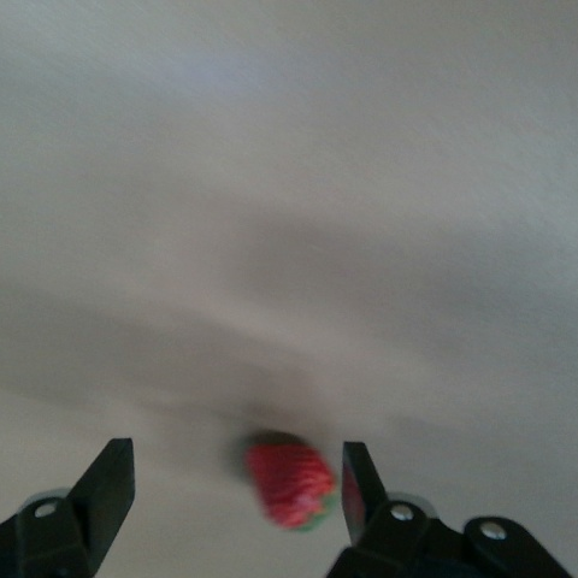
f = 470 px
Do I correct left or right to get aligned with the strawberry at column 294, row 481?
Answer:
right
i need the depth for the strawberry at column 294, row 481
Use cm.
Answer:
17.7 cm
